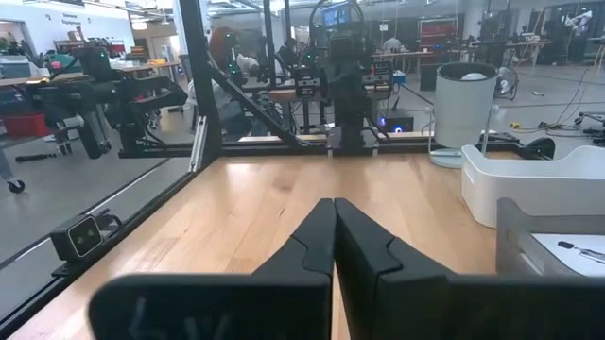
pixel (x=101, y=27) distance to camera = 3.8 metres.
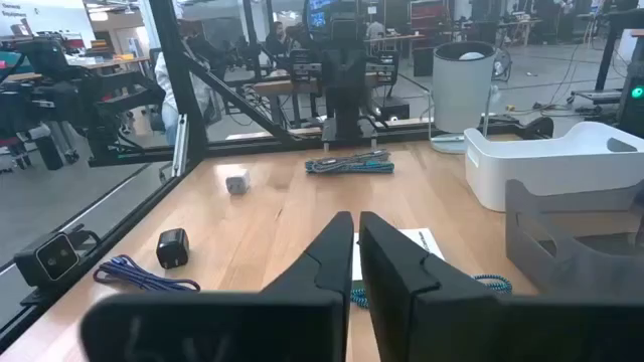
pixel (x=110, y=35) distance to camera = 3.5 metres.
